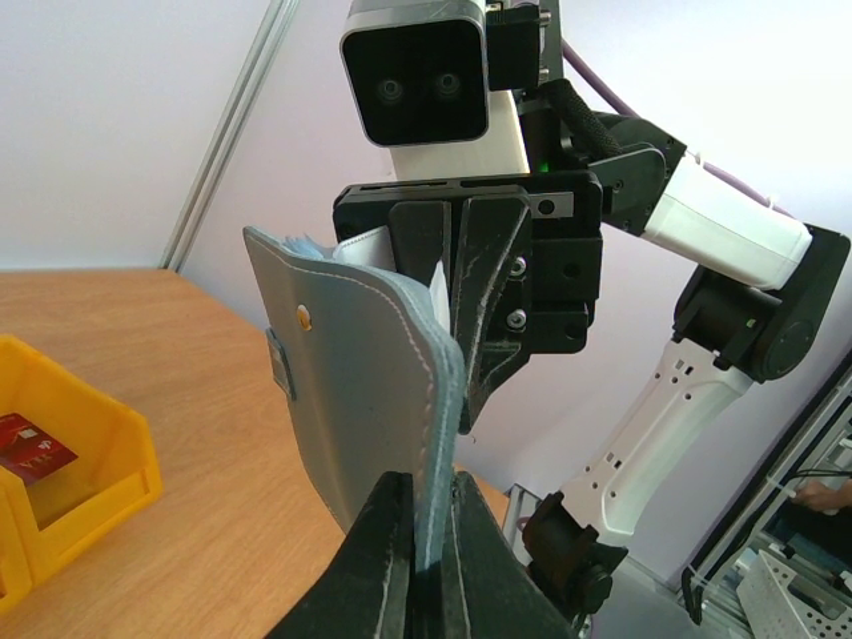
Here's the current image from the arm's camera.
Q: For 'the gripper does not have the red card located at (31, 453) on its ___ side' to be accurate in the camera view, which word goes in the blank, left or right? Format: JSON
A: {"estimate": "right"}
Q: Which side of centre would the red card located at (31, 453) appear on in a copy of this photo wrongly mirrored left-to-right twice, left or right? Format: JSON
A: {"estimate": "left"}
